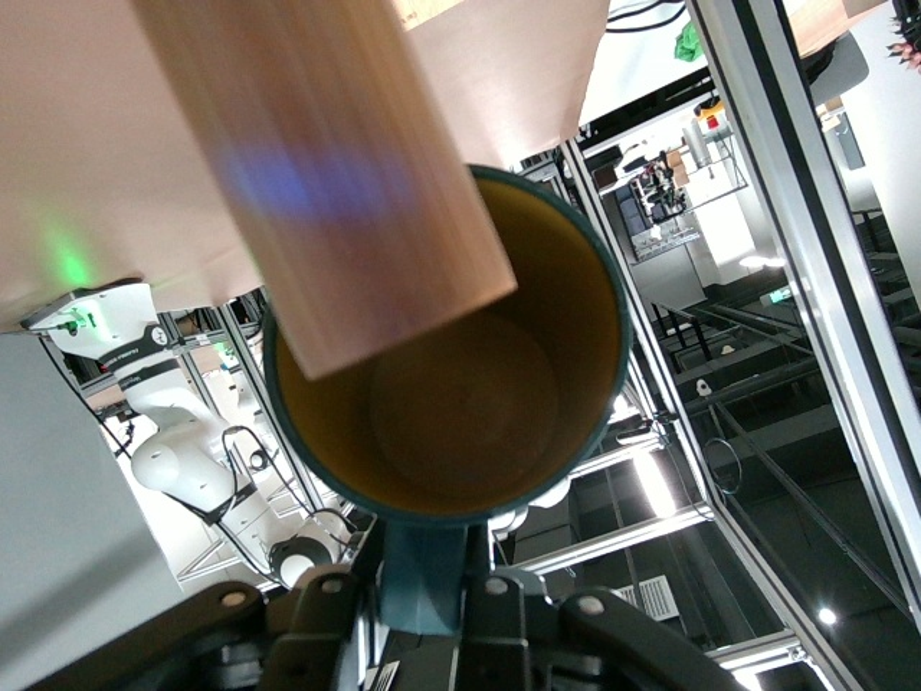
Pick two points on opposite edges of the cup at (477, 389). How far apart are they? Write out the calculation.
Physical span ≈ 7.3 cm
Endpoints: (337, 492), (620, 285)
Span in the image = √((620 - 337)² + (492 - 285)²) = 351 px
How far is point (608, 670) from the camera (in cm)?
10.1
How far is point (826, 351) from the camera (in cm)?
43.0
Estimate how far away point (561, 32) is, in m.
0.797
